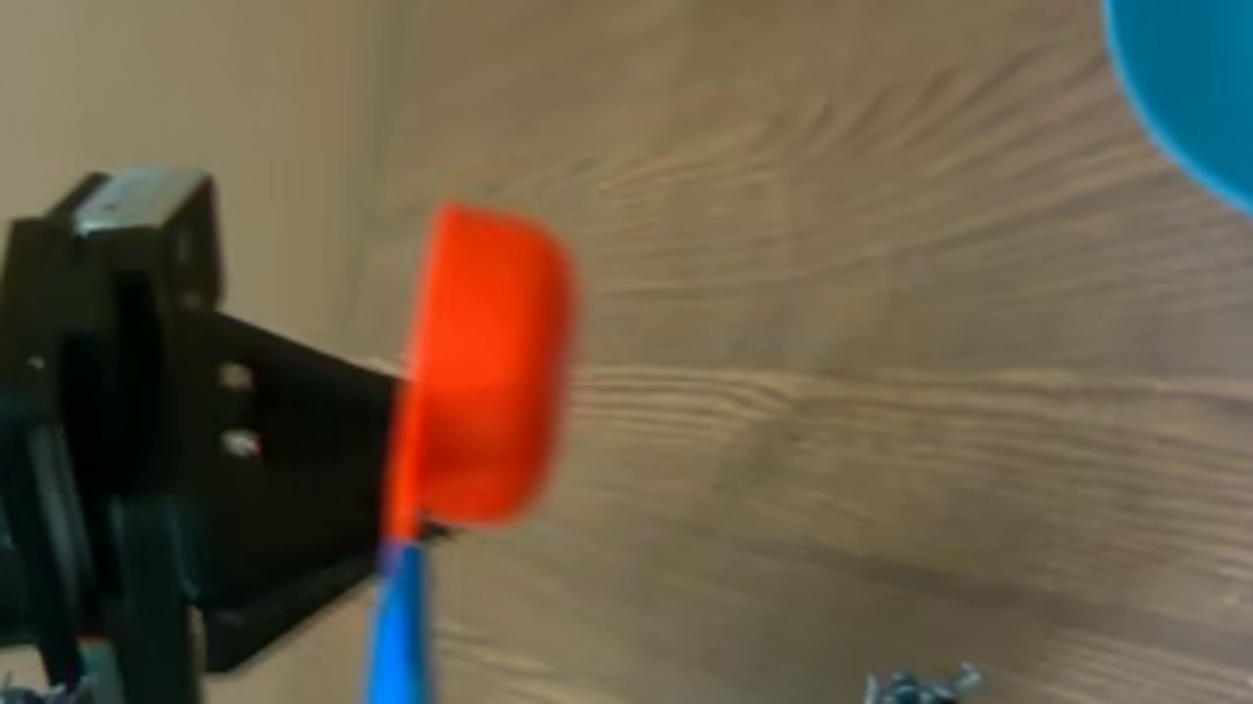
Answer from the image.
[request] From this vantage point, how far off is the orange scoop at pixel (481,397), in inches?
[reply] About 8.0 in from the camera.
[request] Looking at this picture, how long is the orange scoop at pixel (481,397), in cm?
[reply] Maybe 5.8 cm.
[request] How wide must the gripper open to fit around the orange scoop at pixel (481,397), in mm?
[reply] Around 29 mm across.
